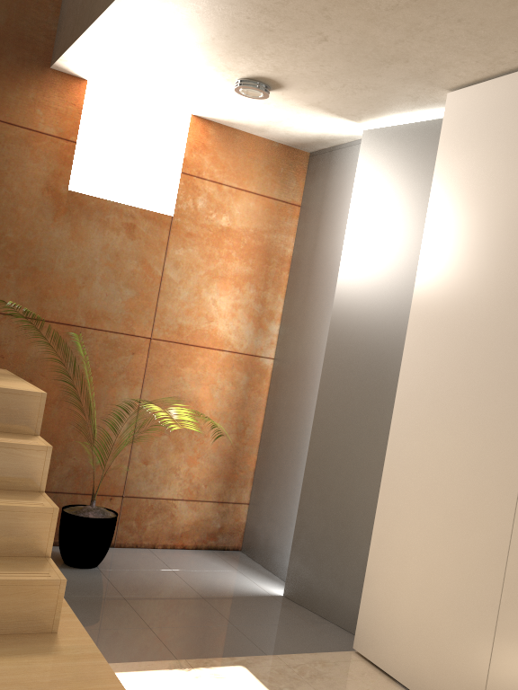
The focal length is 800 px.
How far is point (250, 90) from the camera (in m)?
3.886
